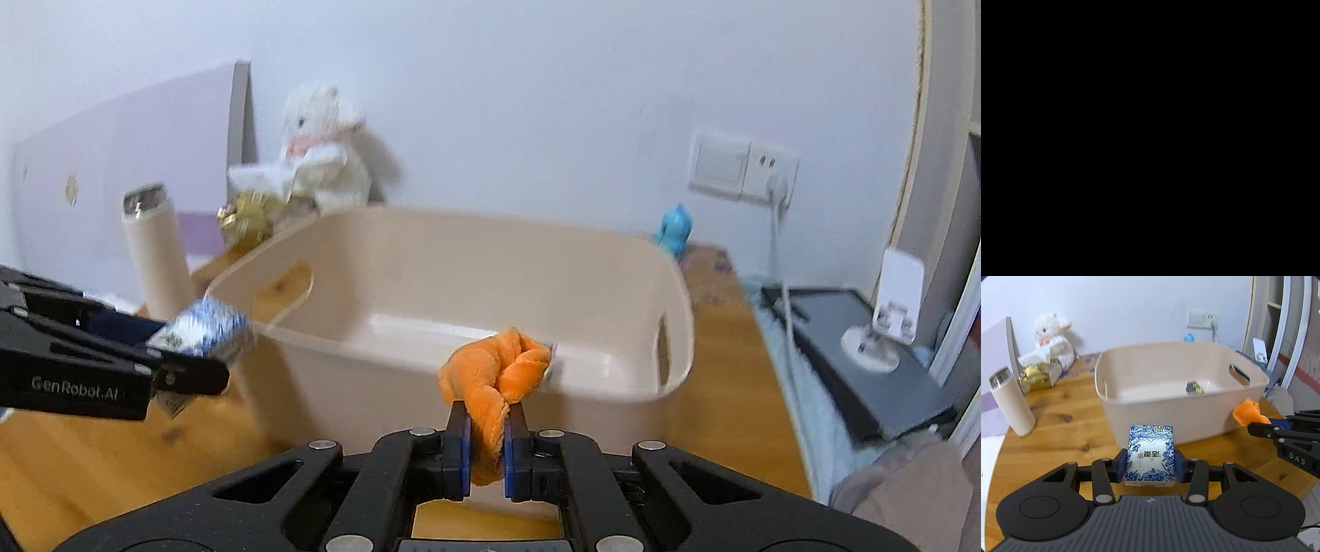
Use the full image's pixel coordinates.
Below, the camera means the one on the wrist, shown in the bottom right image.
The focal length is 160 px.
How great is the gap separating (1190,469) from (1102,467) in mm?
58

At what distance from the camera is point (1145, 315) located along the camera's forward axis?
1.838 feet

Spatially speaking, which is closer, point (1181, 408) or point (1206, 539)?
point (1206, 539)

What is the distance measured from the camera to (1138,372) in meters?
0.360

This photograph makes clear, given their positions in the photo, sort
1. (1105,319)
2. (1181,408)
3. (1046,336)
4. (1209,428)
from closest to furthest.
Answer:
(1181,408) → (1209,428) → (1046,336) → (1105,319)

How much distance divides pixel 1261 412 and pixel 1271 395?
10.57 inches

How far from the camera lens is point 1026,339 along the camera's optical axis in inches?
18.39

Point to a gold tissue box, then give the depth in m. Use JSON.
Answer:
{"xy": [1038, 378], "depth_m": 0.394}

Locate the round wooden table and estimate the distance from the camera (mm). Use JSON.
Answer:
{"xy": [1055, 441], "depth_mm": 273}

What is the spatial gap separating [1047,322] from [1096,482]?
1.905 ft

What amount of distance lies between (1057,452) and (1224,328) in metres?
0.861

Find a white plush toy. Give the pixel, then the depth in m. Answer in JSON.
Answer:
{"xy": [1053, 337], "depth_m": 0.428}

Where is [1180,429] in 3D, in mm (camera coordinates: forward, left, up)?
(226, -43, -22)

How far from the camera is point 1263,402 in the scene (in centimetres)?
36.2

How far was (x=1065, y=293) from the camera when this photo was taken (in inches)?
15.95

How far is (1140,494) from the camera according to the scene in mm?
206

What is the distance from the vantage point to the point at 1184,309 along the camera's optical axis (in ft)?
1.877

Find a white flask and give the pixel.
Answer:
(1013, 407)

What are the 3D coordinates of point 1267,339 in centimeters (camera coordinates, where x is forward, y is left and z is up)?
(68.8, -71.5, 46.0)

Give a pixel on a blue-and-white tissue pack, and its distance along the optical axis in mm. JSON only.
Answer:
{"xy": [1151, 457], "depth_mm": 141}

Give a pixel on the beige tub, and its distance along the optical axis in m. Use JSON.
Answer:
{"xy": [1142, 414], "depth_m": 0.186}

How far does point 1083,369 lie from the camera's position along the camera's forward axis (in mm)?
503

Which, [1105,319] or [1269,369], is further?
[1269,369]
